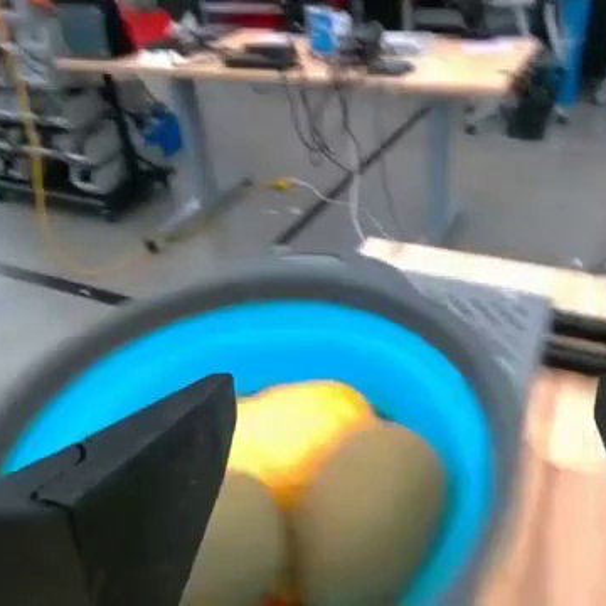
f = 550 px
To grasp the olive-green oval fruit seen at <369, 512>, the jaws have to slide left.
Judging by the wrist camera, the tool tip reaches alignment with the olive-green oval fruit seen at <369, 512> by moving down.
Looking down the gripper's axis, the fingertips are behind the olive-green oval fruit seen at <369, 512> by 4.4 cm.
